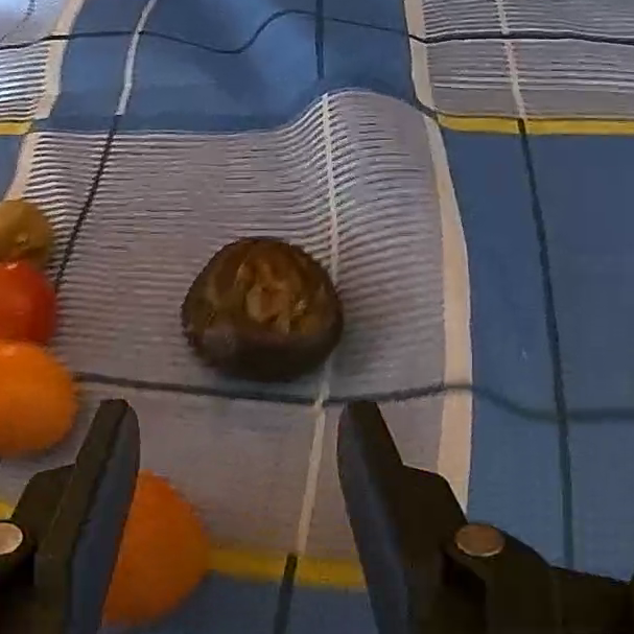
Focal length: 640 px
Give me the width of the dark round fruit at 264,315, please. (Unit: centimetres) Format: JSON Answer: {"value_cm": 4.2}
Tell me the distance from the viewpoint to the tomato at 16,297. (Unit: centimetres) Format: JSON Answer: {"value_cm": 18.8}
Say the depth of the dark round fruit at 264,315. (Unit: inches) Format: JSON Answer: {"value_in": 6.6}
